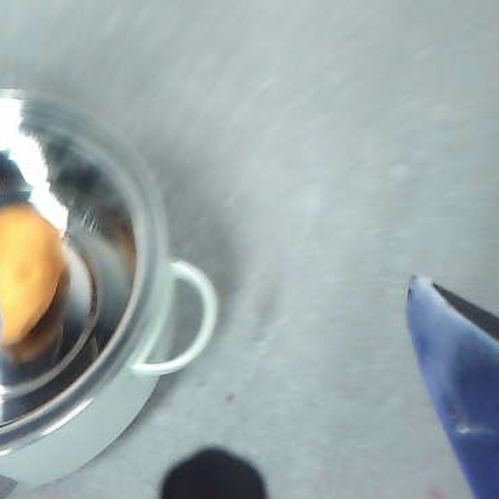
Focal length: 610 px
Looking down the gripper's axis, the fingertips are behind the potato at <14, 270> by 9.4 inches.
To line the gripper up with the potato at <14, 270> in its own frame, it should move 4.8 inches left and 5.3 inches down.
